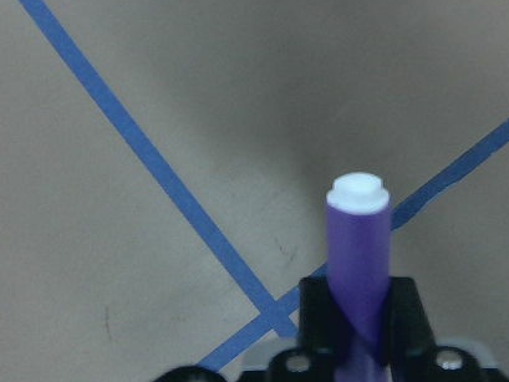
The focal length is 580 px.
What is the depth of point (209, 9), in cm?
30.9
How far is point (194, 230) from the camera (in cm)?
30.4
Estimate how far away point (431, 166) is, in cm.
31.3
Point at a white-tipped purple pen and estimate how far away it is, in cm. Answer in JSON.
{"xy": [360, 223], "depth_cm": 13.9}
